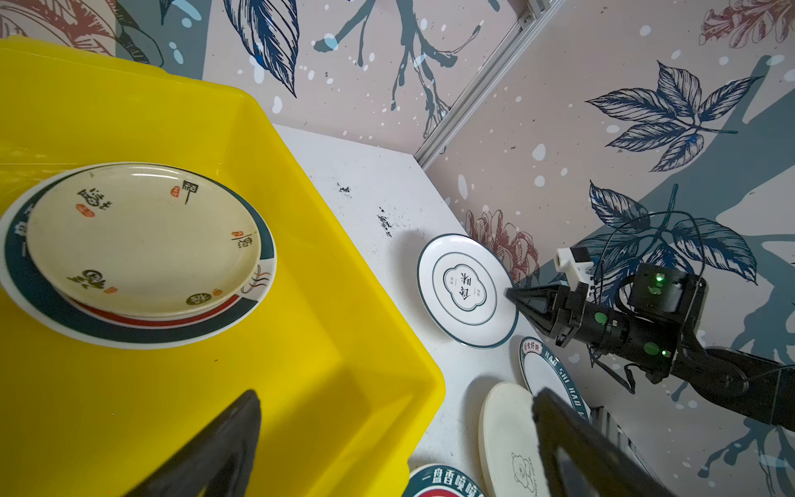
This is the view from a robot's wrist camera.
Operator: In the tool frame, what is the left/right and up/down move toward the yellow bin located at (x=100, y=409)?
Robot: 18.9 cm to the left, then 8.3 cm down
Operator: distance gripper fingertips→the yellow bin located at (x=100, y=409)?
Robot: 21.4 cm
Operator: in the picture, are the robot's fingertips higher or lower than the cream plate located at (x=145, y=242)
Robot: lower
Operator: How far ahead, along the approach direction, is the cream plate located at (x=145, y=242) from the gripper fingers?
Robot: 15.6 cm
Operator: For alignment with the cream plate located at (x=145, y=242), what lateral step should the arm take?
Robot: 21.3 cm to the left
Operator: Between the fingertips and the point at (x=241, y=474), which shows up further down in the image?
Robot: the point at (x=241, y=474)
